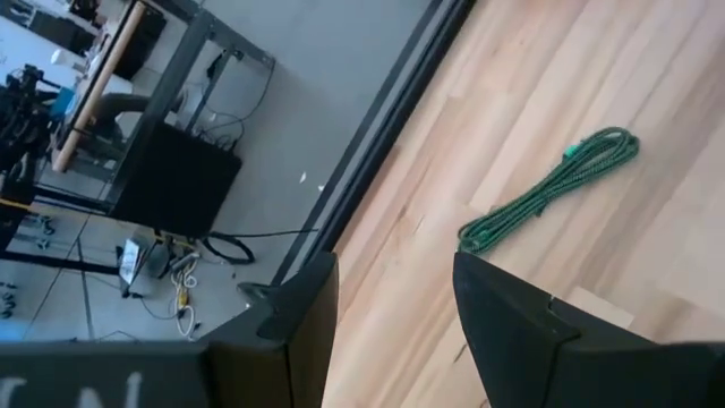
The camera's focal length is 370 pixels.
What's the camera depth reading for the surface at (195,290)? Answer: 231 cm
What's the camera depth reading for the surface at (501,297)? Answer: 8 cm
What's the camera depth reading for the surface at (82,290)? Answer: 359 cm
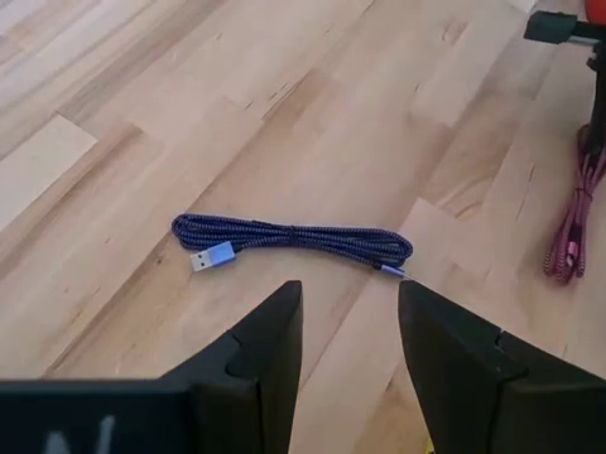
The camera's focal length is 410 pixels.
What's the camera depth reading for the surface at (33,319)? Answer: 27 cm
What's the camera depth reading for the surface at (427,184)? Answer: 33 cm
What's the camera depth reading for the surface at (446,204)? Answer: 32 cm
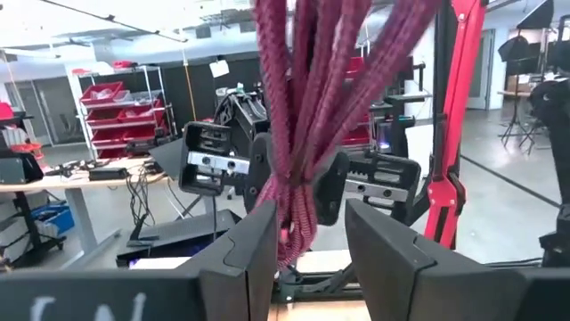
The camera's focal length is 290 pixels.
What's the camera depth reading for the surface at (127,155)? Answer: 263 cm
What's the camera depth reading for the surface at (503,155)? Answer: 406 cm
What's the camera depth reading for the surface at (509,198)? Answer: 294 cm
